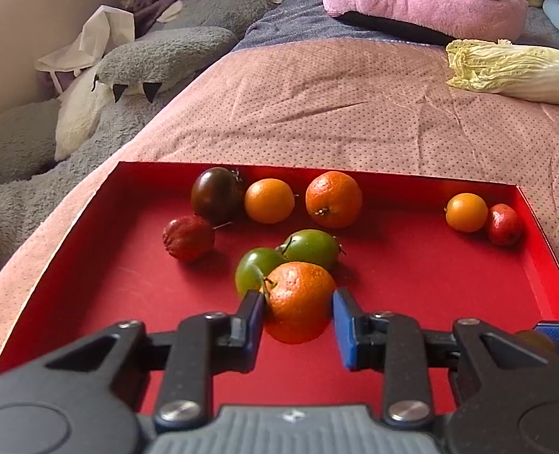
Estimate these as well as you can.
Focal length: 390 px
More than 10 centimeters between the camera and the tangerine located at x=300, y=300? yes
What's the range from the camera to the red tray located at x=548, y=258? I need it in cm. 22.3 centimeters
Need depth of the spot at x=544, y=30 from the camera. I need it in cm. 67.7 centimeters
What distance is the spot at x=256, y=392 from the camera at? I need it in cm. 20.1 centimeters
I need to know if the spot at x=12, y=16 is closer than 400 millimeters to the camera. no
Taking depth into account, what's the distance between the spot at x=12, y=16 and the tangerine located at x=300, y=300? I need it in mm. 1253 millimeters
